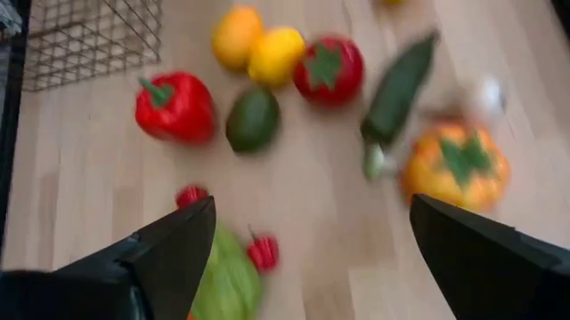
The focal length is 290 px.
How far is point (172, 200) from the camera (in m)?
0.354
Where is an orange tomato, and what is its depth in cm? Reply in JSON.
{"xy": [458, 168], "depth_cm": 22.2}
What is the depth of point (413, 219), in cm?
10.6
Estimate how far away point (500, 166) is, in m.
0.220
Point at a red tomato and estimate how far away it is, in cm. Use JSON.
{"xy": [329, 70], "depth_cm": 26.9}
